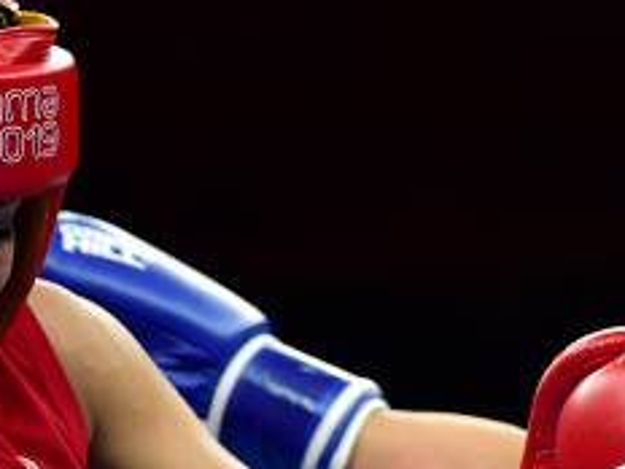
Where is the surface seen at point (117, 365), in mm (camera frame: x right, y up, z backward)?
(-194, -130, -4749)

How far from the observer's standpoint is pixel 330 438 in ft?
18.3

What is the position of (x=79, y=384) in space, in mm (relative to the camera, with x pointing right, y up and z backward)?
(-229, -147, -4687)

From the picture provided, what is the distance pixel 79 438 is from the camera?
15.1ft

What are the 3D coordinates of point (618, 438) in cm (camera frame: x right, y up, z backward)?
(28, -19, -436)

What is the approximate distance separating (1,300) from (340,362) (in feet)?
16.0

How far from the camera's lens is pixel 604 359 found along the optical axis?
4707mm

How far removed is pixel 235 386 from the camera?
5619mm

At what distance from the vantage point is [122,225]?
9274 mm

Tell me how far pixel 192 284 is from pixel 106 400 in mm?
1059

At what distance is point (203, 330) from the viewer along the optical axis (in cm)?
565

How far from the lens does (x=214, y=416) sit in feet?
18.5

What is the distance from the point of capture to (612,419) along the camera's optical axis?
14.4 ft

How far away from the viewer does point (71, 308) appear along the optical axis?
477cm
